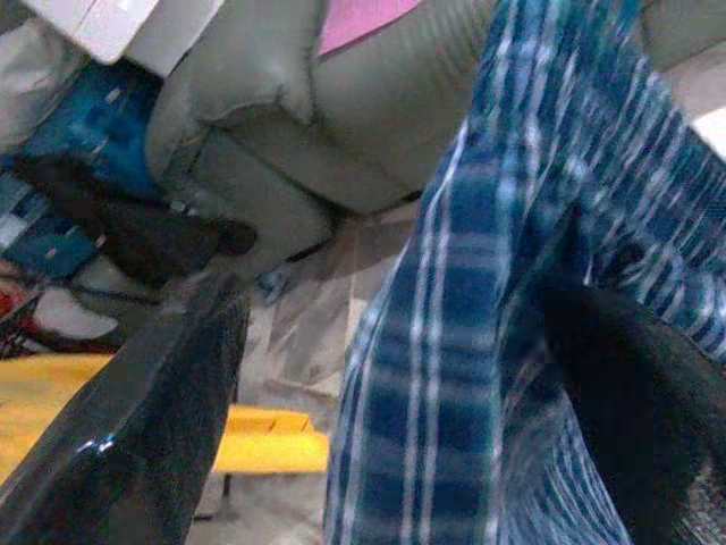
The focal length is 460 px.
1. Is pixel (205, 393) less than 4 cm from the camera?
no
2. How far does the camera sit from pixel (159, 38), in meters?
Depth: 0.947 m.
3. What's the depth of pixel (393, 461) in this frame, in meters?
0.084 m or so.
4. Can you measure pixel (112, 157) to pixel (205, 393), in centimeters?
About 104.7 cm, straight-line.
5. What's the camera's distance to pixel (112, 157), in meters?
0.953 m or so.
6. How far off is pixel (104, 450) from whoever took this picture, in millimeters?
About 54 mm from the camera.
